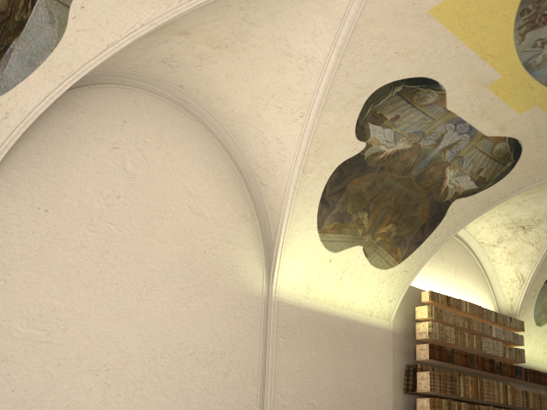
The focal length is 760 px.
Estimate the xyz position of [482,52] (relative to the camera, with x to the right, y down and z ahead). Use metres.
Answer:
(2.95, -2.16, 10.56)

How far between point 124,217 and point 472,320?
26.0 ft

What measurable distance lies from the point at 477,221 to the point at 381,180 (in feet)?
15.2

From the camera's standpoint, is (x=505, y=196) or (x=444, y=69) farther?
(x=505, y=196)

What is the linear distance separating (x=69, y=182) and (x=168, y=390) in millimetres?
2906

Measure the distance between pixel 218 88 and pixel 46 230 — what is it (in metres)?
3.18

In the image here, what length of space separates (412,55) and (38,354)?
6.06 meters

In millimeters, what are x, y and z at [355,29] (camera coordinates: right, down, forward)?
(1051, -2245, 9696)

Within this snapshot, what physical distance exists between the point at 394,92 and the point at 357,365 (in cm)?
471

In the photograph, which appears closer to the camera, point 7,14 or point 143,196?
point 7,14

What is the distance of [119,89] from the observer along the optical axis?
10.3m

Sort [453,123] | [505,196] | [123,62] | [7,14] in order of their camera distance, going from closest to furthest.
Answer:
[7,14]
[123,62]
[453,123]
[505,196]

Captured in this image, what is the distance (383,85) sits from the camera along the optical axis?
10.7 metres

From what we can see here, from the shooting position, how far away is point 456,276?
52.5ft

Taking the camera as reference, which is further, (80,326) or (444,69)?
(444,69)

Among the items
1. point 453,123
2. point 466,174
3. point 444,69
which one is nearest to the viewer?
point 444,69

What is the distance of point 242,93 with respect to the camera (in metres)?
10.8

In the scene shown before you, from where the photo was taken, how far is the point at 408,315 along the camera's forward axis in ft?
47.0

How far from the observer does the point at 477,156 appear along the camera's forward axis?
502 inches

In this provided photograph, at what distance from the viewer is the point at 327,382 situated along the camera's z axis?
1206 centimetres

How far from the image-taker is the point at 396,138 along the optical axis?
1164 centimetres

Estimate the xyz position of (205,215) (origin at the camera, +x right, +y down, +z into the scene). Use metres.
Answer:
(-0.96, 0.15, 10.97)

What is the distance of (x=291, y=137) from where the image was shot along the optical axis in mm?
10953
